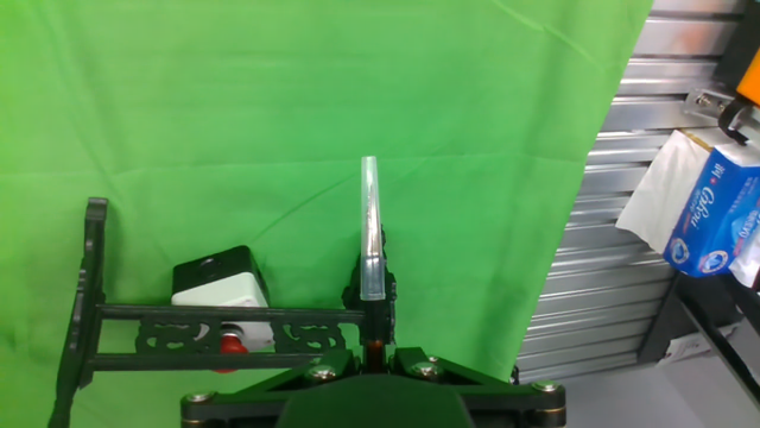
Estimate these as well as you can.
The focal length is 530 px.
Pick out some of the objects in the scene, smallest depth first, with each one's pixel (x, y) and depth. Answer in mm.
- red emergency stop button: [230, 344], 438 mm
- blue tissue box: [722, 211], 527 mm

